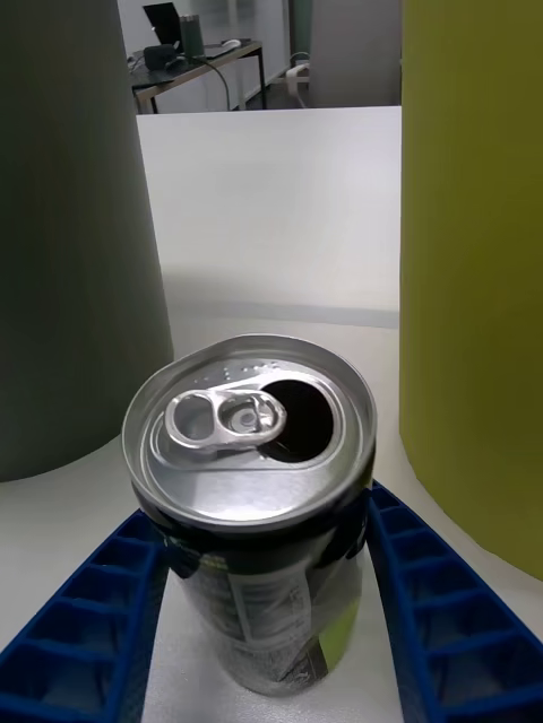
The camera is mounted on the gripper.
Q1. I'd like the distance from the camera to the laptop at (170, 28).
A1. 202.8 cm

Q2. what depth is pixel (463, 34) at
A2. 8.8 cm

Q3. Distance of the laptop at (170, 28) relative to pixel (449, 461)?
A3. 250.6 cm

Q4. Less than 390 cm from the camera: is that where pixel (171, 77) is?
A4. yes

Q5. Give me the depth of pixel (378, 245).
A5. 36.6 cm

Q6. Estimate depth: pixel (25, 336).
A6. 17.3 cm

